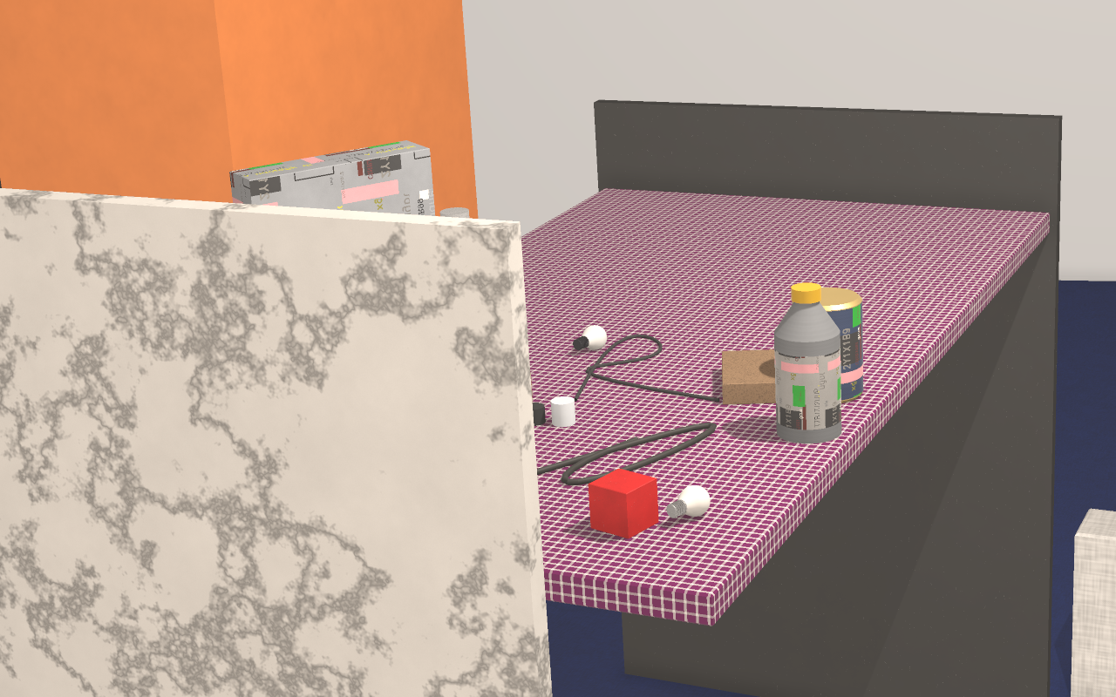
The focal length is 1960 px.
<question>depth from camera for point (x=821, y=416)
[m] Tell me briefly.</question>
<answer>Approximately 1.97 meters.</answer>
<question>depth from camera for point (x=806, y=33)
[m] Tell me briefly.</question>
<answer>Approximately 5.28 meters.</answer>
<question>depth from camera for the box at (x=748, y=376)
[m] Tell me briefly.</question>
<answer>Approximately 2.11 meters.</answer>
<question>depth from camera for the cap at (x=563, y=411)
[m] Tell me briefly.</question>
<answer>Approximately 2.06 meters.</answer>
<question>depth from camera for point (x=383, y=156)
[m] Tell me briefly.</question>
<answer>Approximately 2.03 meters.</answer>
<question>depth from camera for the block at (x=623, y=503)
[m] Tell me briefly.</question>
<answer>Approximately 1.77 meters.</answer>
